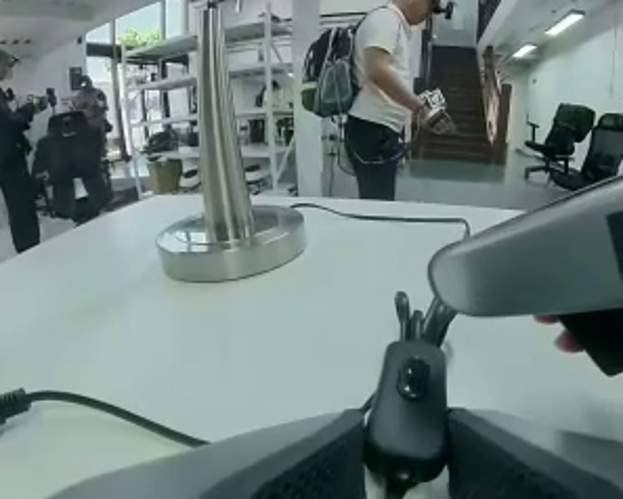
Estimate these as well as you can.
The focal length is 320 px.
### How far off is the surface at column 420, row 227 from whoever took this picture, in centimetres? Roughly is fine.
About 37 cm

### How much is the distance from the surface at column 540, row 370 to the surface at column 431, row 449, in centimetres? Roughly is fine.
About 10 cm

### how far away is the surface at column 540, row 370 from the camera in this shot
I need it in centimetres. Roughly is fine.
About 14 cm

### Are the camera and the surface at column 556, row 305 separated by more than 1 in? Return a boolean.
True

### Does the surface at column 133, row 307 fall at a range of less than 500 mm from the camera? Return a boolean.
True

